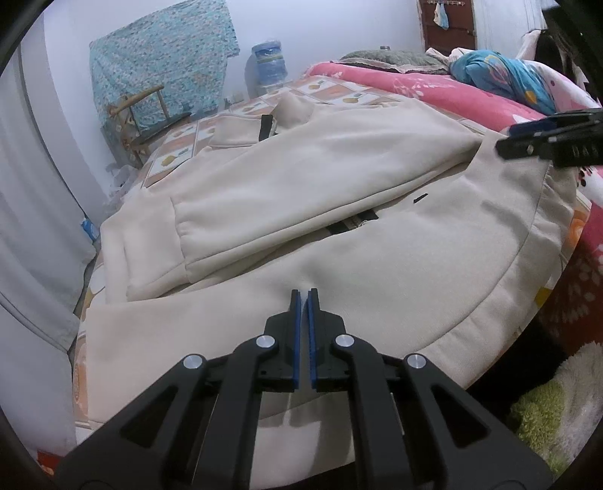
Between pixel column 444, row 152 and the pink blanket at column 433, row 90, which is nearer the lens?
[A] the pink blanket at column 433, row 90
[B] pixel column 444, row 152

B

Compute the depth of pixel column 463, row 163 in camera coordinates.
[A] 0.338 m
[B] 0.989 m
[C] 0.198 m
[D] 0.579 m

C

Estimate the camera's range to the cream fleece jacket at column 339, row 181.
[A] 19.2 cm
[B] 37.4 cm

A

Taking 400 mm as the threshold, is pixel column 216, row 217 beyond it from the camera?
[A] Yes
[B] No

B

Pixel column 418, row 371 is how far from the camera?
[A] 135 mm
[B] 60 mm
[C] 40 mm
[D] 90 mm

B

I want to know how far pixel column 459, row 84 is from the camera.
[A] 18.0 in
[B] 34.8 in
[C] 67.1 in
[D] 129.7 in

A

